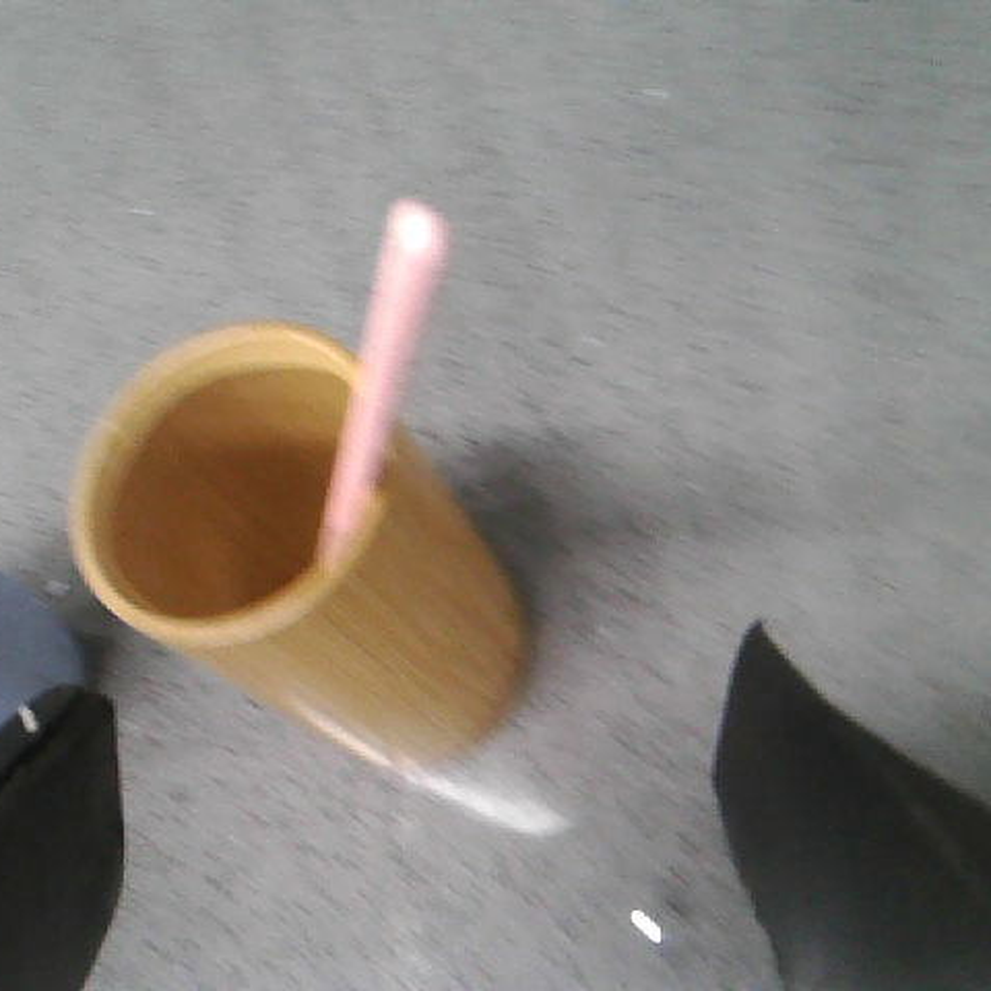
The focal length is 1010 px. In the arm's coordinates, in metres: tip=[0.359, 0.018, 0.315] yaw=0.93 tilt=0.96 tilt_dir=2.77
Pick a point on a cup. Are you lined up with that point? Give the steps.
Cup: pixel (391, 645)
Where the gripper would land if lowered vertically: (681, 949)
Gap right in the image: about -0.047 m
Gap up in the image: about 0.060 m
Image right, in the arm's axes = (cos(yaw), sin(yaw)) = (cos(0.93), sin(0.93)) = (0.598, 0.802)
Image up, in the arm's axes = (-sin(yaw), cos(yaw)) = (-0.802, 0.598)
Move = gap right * image right + gap up * image up = -0.047 * (0.598, 0.802) + 0.060 * (-0.802, 0.598) = (-0.076, -0.002) m
New position = tip + move = (0.359, 0.018) + (-0.076, -0.002) = (0.283, 0.016) m
Distance to move = sqrt((-0.076)^2 + (-0.002)^2) = 0.076 m
Lined up (within 0.02 m)? 0.076 >= 0.02, so no
